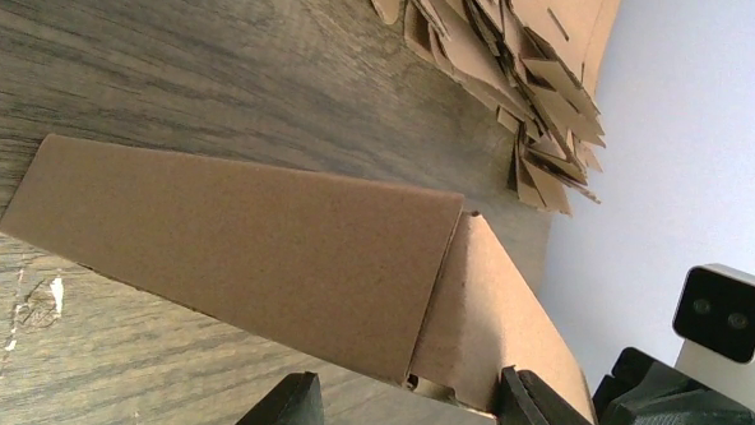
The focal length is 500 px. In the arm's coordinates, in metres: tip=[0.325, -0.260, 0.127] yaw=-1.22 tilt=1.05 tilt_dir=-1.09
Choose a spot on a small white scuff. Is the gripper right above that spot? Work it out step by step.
Small white scuff: at (58, 287)
Going straight down, the gripper lands at: (69, 272)
Error right in the image ≈ -0.005 m
Error up in the image ≈ -0.004 m
Image right, in the arm's axes = (cos(yaw), sin(yaw)) = (cos(-1.22), sin(-1.22)) = (0.344, -0.939)
Image up, in the arm's axes = (-sin(yaw), cos(yaw)) = (0.939, 0.344)
Move = error right * image right + error up * image up = -0.005 * (0.344, -0.939) + (-0.004) * (0.939, 0.344) = (-0.005, 0.003) m
Goal = tip + move = (0.325, -0.260) + (-0.005, 0.003) = (0.320, -0.257) m
Length of the move = sqrt((-0.005)^2 + 0.003^2) = 0.006 m
Lined up (within 0.02 m)? 0.006 < 0.02, so yes
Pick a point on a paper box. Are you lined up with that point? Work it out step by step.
Paper box: at (394, 285)
Going straight down, the gripper lands at: (69, 272)
Error right in the image ≈ -0.007 m (measured parallel to the ground, though from here the point appears right of the landing spot)
Error up in the image ≈ 0.027 m (measured parallel to the ground, though from here the point appears below the landing spot)
Image right, in the arm's axes = (cos(yaw), sin(yaw)) = (cos(-1.22), sin(-1.22)) = (0.344, -0.939)
Image up, in the arm's axes = (-sin(yaw), cos(yaw)) = (0.939, 0.344)
Move = error right * image right + error up * image up = -0.007 * (0.344, -0.939) + 0.027 * (0.939, 0.344) = (0.023, 0.016) m
Goal = tip + move = (0.325, -0.260) + (0.023, 0.016) = (0.348, -0.244) m
Length of the move = sqrt(0.023^2 + 0.016^2) = 0.028 m
Lined up (within 0.02 m)? 0.028 >= 0.02, so no
